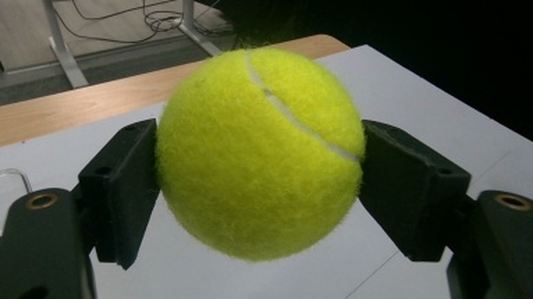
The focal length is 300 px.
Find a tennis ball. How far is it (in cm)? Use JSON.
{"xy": [260, 142], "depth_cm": 8.1}
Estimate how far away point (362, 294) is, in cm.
25.4
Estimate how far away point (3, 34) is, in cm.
169.0
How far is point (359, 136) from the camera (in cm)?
9.5
